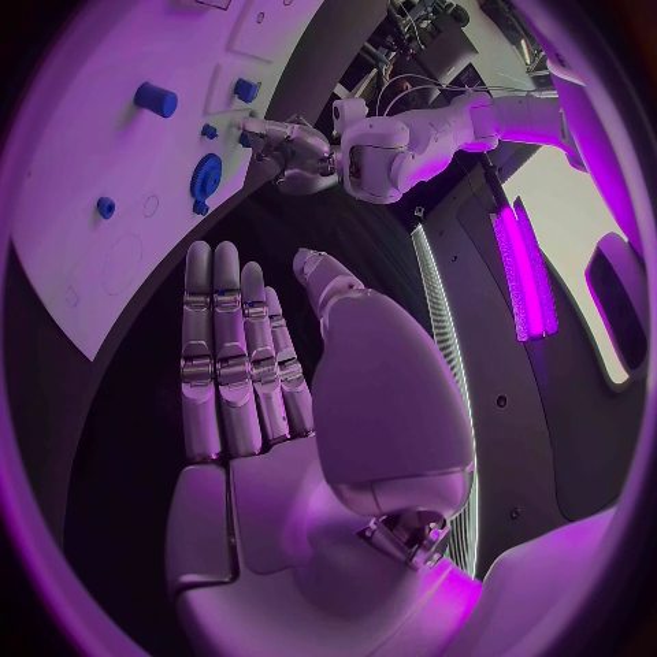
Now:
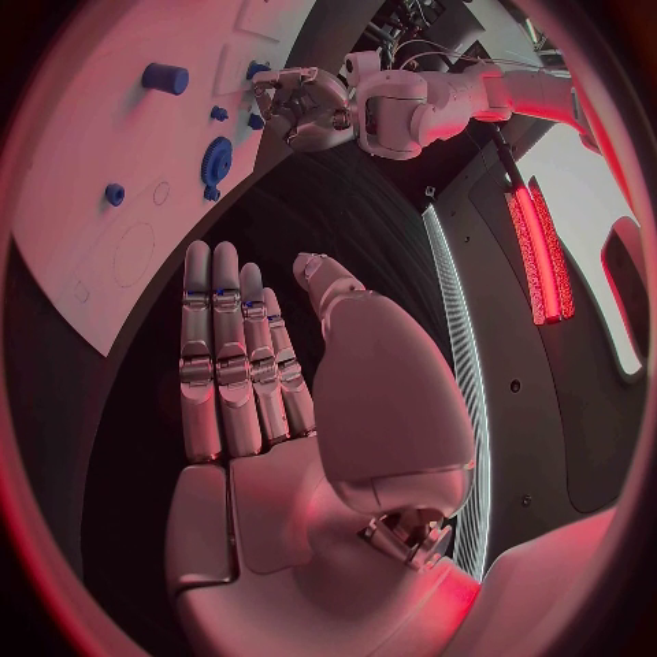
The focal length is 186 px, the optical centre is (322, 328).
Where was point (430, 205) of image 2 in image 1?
[419, 225]
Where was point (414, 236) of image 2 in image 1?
[402, 254]
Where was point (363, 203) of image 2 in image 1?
[352, 221]
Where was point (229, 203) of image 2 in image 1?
[217, 217]
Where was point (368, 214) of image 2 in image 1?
[357, 232]
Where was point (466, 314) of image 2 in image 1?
[452, 330]
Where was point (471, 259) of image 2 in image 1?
[458, 278]
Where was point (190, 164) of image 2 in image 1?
[180, 180]
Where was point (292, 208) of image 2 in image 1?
[281, 224]
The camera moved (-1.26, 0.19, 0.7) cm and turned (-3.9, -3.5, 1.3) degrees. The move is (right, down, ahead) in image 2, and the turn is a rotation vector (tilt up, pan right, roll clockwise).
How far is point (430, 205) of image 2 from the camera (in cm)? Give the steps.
Match in image 1: (419, 225)
Lens distortion: too large to triangulate
Depth by eye ≈ 241.4 cm
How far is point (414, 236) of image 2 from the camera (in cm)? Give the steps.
Match in image 1: (402, 254)
Lens distortion: too large to triangulate
Depth by eye ≈ 186.1 cm
